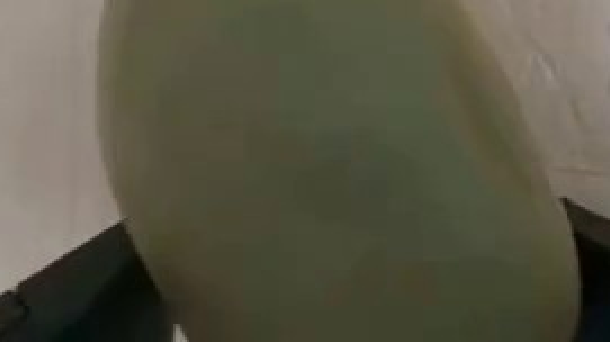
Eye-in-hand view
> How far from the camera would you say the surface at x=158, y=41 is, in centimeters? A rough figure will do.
8
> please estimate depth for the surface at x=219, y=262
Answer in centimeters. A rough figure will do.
8
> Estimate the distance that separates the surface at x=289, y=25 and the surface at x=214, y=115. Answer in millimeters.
12
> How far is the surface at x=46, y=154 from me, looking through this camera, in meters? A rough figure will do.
0.13
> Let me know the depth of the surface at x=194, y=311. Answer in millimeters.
79
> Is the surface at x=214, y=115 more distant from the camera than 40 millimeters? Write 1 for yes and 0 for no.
1
